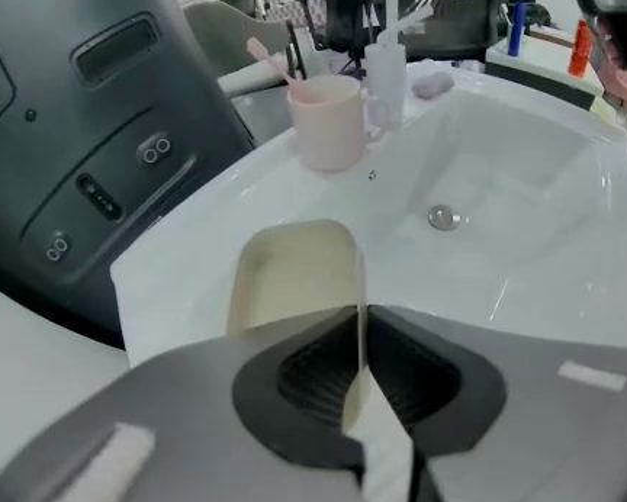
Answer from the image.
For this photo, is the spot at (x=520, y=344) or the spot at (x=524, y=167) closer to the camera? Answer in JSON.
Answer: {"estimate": "spot at (x=520, y=344)"}
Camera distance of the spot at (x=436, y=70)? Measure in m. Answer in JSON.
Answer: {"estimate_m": 0.301}
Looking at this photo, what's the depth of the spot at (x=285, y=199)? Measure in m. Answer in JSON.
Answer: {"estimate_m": 0.256}
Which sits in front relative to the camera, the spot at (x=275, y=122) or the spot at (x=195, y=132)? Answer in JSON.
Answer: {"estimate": "spot at (x=195, y=132)"}
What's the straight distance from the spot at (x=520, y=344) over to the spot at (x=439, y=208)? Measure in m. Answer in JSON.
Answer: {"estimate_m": 0.361}
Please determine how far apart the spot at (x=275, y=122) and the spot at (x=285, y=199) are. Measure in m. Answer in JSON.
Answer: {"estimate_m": 1.445}
